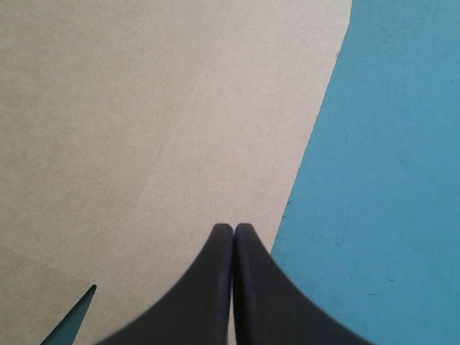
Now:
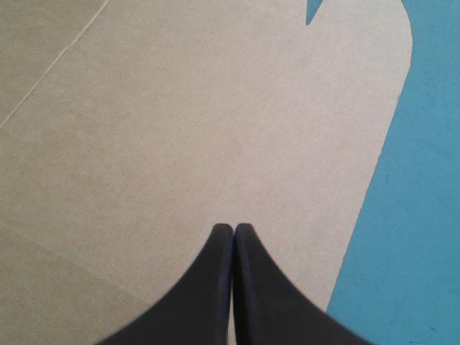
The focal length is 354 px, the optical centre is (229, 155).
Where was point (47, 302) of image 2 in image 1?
out of view
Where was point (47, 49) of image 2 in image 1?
out of view
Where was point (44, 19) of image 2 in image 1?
out of view
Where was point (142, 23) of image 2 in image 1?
out of view
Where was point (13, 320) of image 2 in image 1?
out of view
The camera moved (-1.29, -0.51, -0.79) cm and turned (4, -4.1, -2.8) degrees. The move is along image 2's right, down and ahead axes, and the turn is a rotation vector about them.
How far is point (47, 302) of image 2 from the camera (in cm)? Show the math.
Same point in image 1: out of view, so can't triangulate
Depth by eye ≈ 23.8 cm
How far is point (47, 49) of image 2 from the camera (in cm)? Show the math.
Same point in image 1: out of view, so can't triangulate
Depth by eye ≈ 31.4 cm
